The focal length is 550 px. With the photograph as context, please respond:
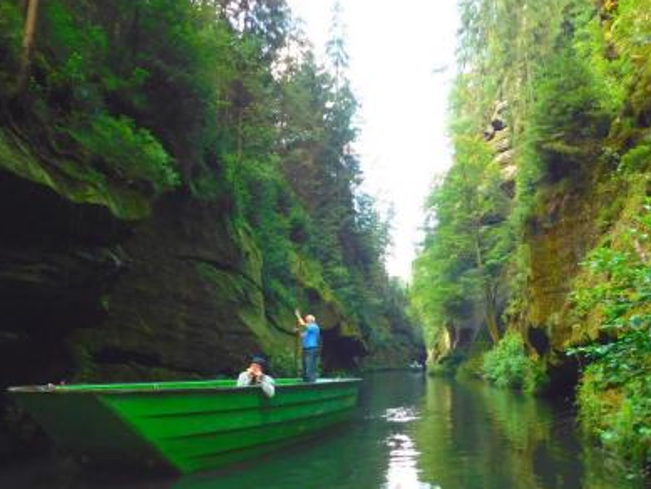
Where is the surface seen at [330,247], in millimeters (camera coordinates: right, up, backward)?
(357, -159, -35420)

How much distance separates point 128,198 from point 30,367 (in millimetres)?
3552

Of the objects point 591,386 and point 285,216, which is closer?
point 591,386

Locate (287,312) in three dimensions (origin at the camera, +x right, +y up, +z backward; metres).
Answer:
(-1.58, -2.83, -22.88)

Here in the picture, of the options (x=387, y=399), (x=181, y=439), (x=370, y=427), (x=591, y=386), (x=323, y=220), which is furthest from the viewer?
(x=323, y=220)

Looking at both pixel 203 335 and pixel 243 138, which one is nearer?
pixel 203 335

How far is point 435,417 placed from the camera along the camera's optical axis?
1441 centimetres

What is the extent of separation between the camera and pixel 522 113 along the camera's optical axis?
95.8 feet

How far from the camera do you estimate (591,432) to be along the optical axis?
903cm

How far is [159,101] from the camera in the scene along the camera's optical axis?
14.0 m

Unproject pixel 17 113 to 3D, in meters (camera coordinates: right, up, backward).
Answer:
(-4.92, 2.11, -8.87)

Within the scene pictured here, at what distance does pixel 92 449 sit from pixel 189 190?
871 cm

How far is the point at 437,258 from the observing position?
35.7m

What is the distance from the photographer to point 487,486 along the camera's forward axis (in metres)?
6.95

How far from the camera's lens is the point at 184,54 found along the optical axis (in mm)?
13888

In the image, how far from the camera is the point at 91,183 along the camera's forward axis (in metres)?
9.76

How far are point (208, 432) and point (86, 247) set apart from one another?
4063mm

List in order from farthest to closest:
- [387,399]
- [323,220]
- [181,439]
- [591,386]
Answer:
[323,220] > [387,399] > [591,386] > [181,439]

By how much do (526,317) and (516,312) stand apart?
21.9 ft

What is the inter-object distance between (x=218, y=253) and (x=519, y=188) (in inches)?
397

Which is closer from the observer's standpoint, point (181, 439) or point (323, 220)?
point (181, 439)

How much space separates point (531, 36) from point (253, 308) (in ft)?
73.4

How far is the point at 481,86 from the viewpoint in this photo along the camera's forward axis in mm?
39407
